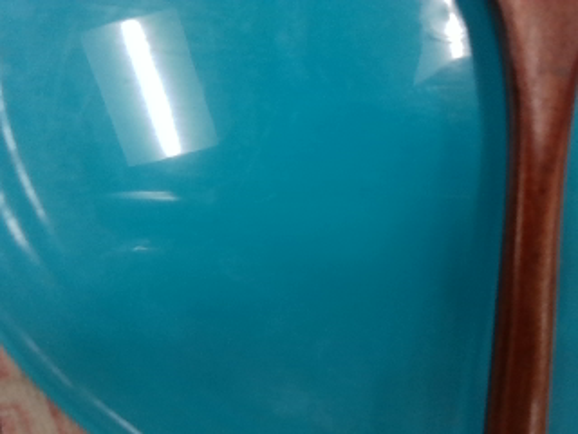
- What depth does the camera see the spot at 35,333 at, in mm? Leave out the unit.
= 90
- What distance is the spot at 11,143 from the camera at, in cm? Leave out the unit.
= 8.9
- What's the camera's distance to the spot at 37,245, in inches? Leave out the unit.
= 3.6
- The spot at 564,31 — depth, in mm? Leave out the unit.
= 80
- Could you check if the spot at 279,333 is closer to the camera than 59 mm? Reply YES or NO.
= NO
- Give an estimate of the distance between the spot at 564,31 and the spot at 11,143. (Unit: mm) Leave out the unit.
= 86
